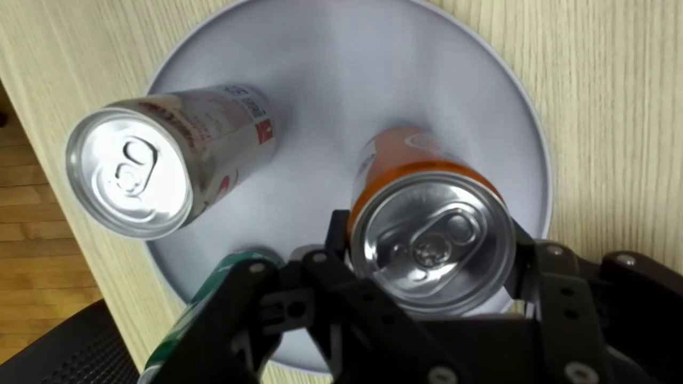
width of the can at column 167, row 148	2.0 in
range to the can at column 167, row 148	5.7 in
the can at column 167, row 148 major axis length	4.2 in
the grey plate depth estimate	8.9 in
